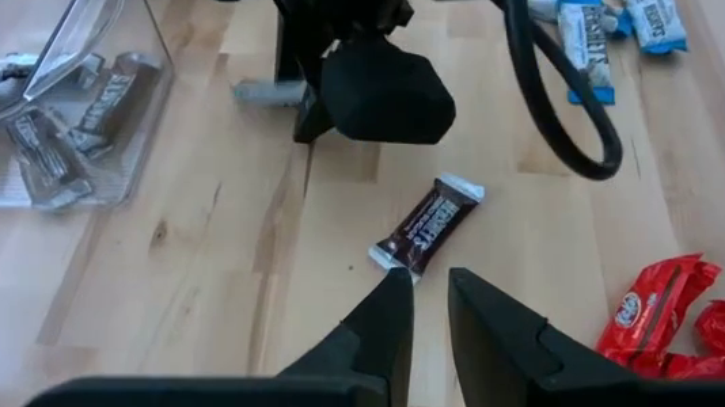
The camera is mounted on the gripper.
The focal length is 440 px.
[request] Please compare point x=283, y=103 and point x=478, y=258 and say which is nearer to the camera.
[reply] Point x=478, y=258
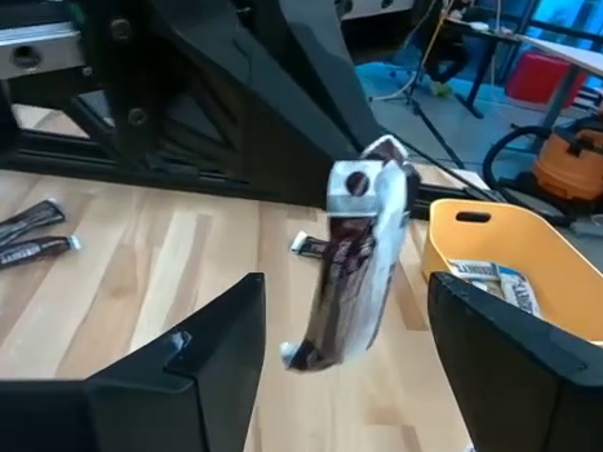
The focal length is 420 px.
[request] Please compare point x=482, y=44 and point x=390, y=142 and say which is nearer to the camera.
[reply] Point x=390, y=142
